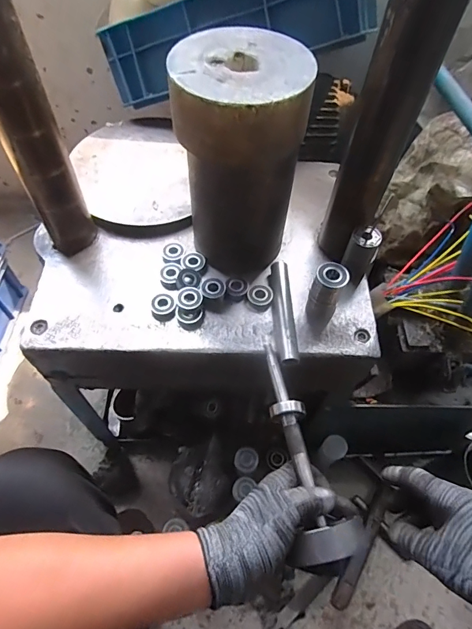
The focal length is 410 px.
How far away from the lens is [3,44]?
0.377 meters

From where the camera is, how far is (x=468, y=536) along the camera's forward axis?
342 mm

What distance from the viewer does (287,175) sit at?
493 millimetres

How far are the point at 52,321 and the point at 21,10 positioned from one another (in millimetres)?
756

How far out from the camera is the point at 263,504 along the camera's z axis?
35.6 cm

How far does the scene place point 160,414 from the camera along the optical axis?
0.817m

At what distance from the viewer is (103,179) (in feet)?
2.116

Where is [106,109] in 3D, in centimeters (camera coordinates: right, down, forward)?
(-33.1, -52.4, 103.6)

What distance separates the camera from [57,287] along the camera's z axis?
559 mm

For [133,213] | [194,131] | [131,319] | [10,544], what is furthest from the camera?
[133,213]

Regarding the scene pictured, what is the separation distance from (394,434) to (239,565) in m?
0.640

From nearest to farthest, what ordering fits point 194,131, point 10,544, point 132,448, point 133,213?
point 10,544 → point 194,131 → point 133,213 → point 132,448

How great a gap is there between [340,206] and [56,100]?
859 millimetres

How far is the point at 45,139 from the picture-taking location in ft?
1.513

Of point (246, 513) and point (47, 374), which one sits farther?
point (47, 374)

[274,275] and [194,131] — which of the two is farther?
[274,275]

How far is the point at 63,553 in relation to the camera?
12.37 inches

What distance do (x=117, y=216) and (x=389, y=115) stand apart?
38.3cm

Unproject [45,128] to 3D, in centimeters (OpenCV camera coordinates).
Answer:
(-21.3, -20.9, 45.6)

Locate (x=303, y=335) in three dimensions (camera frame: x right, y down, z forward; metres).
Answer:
(0.088, 0.028, 0.531)

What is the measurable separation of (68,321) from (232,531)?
1.095ft

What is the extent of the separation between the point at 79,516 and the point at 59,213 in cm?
36.9
